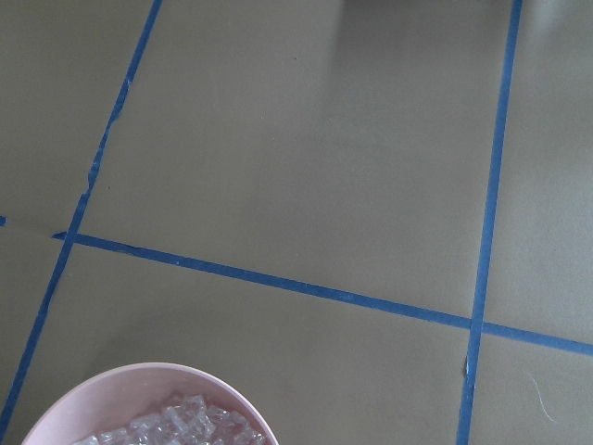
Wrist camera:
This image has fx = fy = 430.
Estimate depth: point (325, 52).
47.0 cm
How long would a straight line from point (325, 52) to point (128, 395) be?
38.6 cm
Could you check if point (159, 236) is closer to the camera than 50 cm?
Yes
